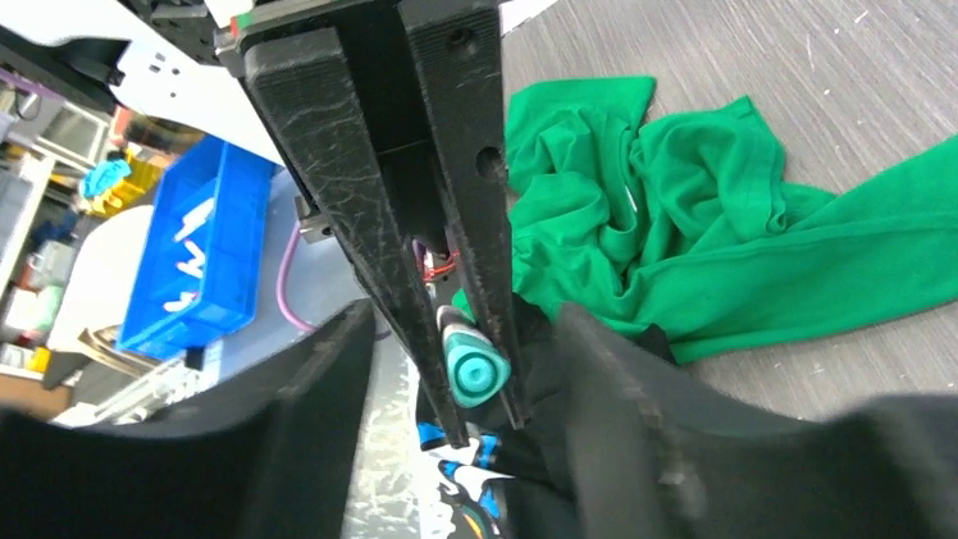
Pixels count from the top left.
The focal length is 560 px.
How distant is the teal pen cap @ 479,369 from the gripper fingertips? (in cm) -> 2.5
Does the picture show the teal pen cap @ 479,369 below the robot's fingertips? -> yes
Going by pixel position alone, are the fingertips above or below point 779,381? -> above
